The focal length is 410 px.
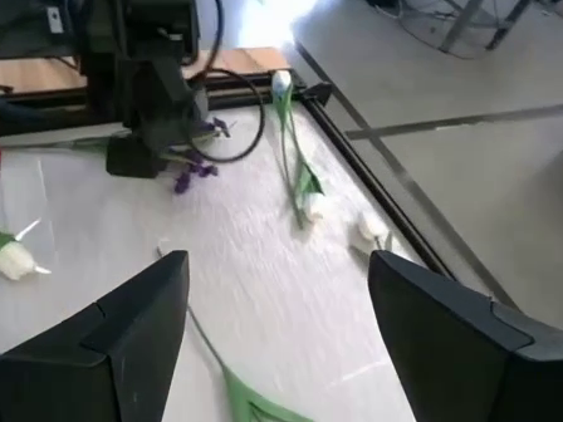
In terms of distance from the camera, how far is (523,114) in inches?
116.35

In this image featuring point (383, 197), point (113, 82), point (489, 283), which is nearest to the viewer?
point (113, 82)

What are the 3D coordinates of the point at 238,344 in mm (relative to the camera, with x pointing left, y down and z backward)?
(52, 159, -488)

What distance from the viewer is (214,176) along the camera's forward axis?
0.648 meters

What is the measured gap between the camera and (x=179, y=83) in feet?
1.274

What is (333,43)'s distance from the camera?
9.417 feet

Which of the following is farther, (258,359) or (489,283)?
(489,283)

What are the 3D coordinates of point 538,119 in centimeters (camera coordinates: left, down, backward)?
(-178.1, -63.5, -295.9)

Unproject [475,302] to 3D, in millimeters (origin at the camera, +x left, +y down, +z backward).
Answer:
(-36, 17, -78)

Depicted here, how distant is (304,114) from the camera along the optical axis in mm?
805

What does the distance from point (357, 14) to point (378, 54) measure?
1.950 ft

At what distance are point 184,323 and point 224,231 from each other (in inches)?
19.46

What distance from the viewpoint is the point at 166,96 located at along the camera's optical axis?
383 millimetres

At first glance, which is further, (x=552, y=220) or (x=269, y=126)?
(x=552, y=220)

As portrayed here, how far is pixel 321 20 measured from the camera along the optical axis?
3060mm

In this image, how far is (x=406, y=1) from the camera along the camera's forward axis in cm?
344.4

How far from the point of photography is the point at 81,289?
47.4cm

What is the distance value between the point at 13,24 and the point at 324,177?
1.776 metres

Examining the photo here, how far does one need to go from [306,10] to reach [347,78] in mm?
874

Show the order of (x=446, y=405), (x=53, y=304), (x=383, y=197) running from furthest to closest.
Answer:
1. (x=383, y=197)
2. (x=53, y=304)
3. (x=446, y=405)

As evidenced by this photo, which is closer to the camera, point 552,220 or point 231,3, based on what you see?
point 552,220

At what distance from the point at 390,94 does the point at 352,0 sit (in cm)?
132.4

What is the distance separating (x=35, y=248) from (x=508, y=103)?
10.533ft
